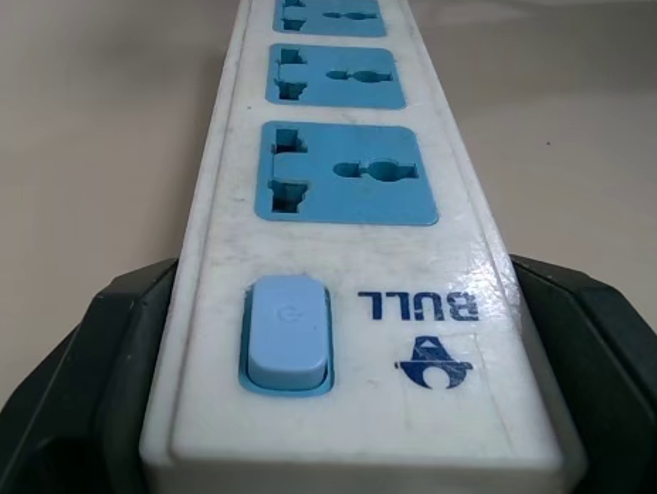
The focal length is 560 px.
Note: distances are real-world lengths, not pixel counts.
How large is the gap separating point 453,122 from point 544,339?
2.38 inches

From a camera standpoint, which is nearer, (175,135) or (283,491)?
(283,491)

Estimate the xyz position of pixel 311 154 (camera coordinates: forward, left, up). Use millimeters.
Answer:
(110, 3, 18)

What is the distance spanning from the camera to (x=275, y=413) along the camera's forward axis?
0.070 metres

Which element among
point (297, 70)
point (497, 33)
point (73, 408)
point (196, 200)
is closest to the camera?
point (73, 408)

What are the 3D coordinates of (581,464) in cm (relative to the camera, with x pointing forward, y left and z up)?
(7.0, -3.0, -2.6)

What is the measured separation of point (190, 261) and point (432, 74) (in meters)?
0.087

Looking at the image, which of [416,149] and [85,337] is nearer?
[85,337]

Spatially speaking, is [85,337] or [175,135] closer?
[85,337]

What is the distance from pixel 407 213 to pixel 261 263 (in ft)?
0.094

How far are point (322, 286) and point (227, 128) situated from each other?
0.051m

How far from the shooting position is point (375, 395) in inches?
2.90

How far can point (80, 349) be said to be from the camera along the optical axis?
6.6cm

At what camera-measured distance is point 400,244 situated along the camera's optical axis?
0.307 feet

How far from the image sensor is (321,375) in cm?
7.4

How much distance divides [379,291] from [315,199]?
0.023 m

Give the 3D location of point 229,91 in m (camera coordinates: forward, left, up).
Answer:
(0.130, 0.023, 0.037)

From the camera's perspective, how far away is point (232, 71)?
5.42 inches

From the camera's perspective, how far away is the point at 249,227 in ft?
0.305

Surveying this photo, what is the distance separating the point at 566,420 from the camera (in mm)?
73

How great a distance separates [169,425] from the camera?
67mm

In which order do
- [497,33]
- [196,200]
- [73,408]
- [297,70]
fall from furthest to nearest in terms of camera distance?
[497,33], [297,70], [196,200], [73,408]
